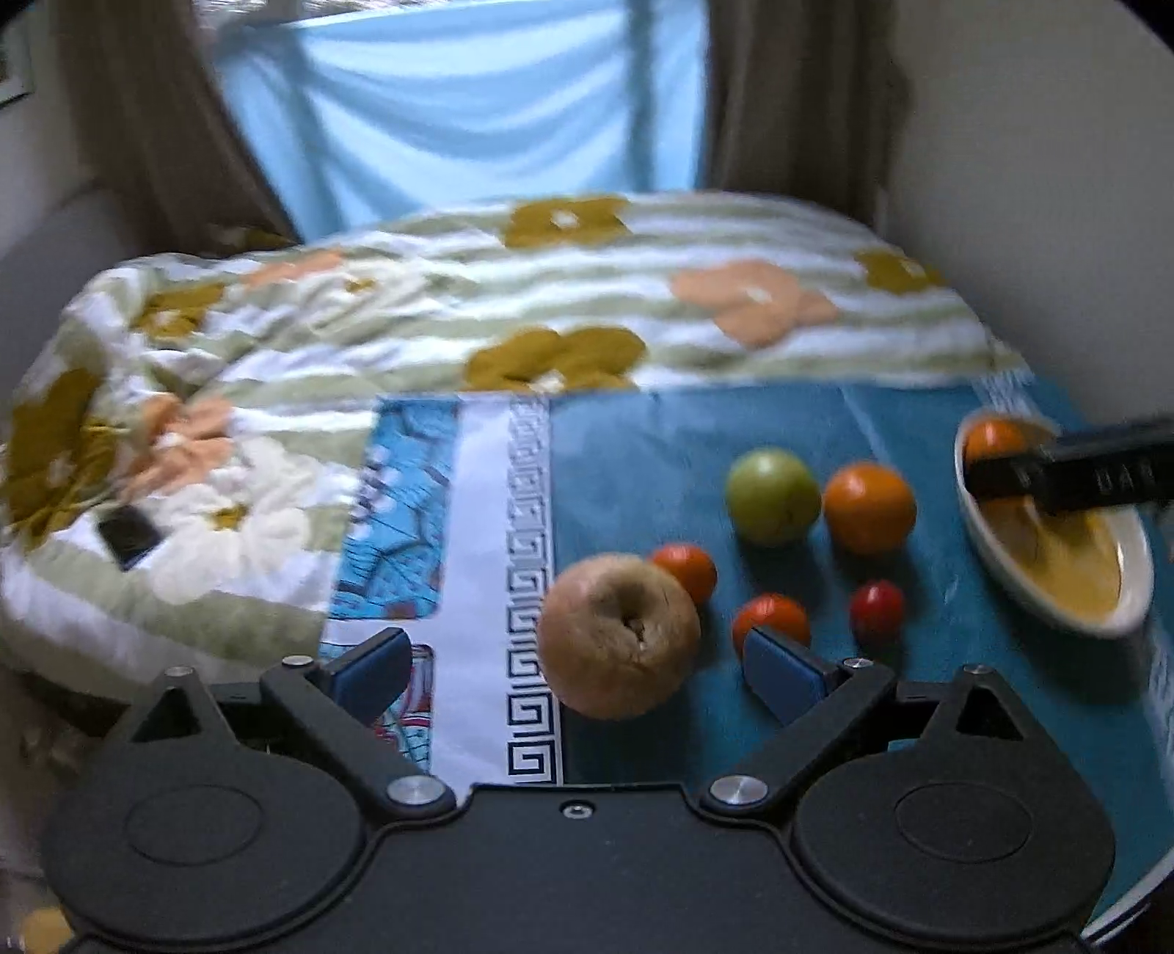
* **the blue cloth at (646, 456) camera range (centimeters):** 35.5
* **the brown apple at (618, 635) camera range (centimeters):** 21.0
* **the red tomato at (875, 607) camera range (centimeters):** 25.0
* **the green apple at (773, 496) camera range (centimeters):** 27.7
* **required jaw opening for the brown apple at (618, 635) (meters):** 0.068
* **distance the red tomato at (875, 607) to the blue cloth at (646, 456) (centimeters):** 17.4
